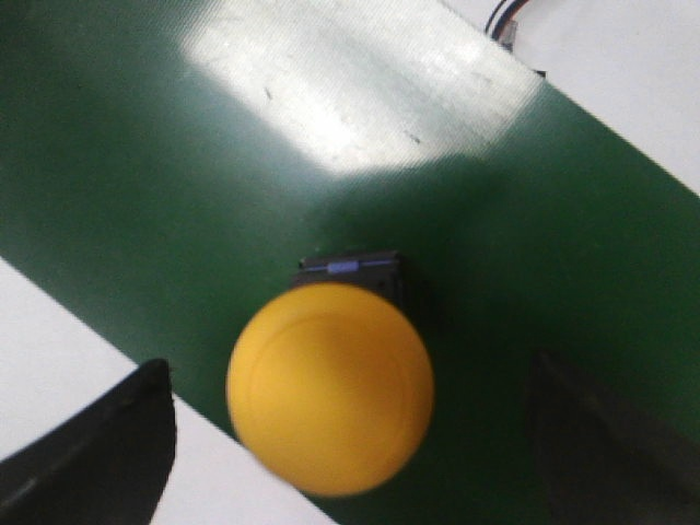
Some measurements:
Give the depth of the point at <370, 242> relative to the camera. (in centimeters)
Somewhere near 17.0 cm.
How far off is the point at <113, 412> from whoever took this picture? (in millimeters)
That's 90 mm.
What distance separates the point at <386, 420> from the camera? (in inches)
3.9 in or so.
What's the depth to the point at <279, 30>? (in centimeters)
It's 16.7 cm away.
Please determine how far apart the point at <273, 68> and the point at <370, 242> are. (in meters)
About 0.062 m.
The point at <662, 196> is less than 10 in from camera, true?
yes
